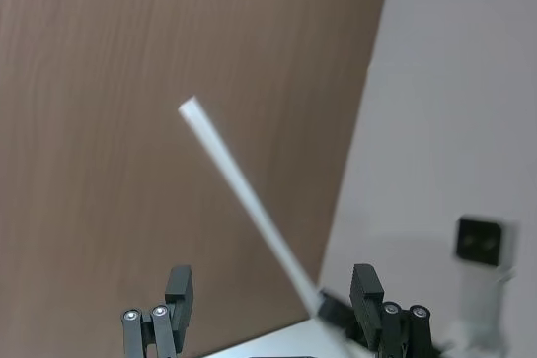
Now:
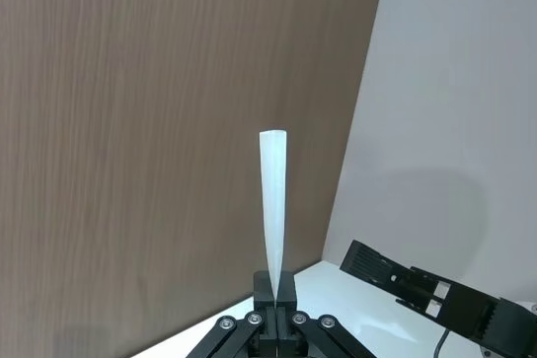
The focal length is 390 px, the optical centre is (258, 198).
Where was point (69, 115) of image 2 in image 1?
[93, 171]
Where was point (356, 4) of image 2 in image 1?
[343, 93]
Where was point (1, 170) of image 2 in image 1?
[37, 208]
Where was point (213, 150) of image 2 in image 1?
[208, 207]
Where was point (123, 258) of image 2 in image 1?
[122, 292]
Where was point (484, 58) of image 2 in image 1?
[452, 142]
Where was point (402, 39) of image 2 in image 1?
[383, 123]
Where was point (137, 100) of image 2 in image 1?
[147, 162]
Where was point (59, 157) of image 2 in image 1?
[81, 202]
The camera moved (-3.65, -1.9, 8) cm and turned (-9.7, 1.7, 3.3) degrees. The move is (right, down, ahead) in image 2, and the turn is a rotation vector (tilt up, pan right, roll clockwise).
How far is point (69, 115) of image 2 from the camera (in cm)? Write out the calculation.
In image 1: (93, 171)
Lens distortion: small
With the camera's turn undone = (93, 171) rotated by (9.7, -1.7, -3.3) degrees = (72, 113)
Disparity in x = 72 - 69 = 3 px, too small to triangulate
Depth ≈ 31.8 cm
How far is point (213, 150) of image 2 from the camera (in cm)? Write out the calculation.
In image 1: (208, 207)
Lens distortion: small
With the camera's turn undone = (208, 207) rotated by (9.7, -1.7, -3.3) degrees = (194, 144)
Disparity in x = 194 - 213 = -19 px
Pixels from centre = 194 - 258 = -64 px
Depth = (focal length · move right - pixels from centre · move ahead) / disparity = (390 · (-3.65) - (-64) · 8) / (-19) = (-1423.5 - (-512)) / (-19) = -911.5 / (-19) = 48.0 cm
